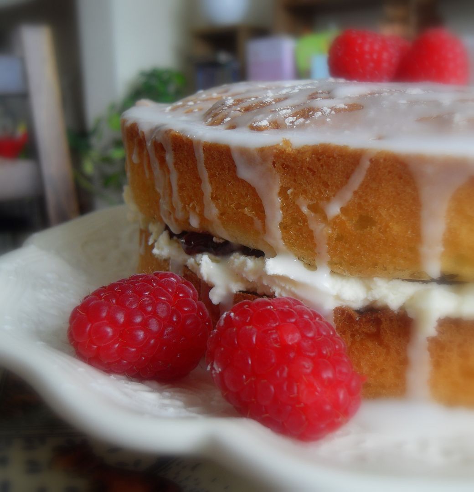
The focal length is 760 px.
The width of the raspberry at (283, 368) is 0.8 inches.
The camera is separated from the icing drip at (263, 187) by 5.6 inches.
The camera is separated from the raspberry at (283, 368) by 4.7 inches.
